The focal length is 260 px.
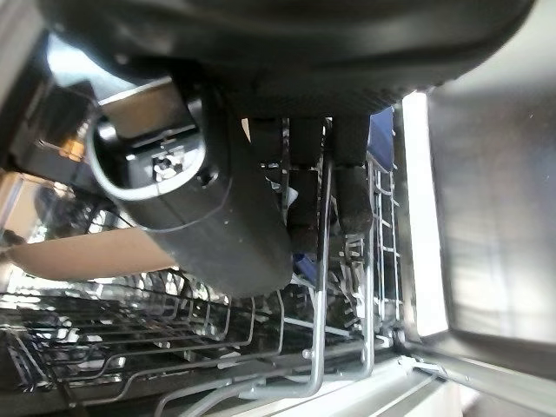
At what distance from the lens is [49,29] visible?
0.041 meters

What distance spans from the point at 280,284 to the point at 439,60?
8.7 centimetres

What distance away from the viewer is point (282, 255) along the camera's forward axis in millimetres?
97

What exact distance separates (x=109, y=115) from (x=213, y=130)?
19 millimetres

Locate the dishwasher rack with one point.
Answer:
[218, 348]

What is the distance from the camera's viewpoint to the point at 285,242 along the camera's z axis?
0.098m

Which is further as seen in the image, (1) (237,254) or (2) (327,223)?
(2) (327,223)

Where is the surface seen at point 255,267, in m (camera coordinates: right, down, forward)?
(-0.007, 0.017, 0.089)

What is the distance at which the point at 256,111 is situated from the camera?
0.071m

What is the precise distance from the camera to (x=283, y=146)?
13.5 centimetres

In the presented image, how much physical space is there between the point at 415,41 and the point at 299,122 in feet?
0.235

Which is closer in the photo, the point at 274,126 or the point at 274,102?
the point at 274,102

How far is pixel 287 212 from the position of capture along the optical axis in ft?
0.414

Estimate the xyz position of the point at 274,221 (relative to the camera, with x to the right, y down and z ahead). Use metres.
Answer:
(-0.001, 0.001, 0.084)

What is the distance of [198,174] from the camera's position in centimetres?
5.1

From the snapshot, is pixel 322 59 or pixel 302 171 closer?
pixel 322 59

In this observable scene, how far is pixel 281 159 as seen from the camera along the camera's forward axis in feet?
0.451

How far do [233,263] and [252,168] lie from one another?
0.101 feet
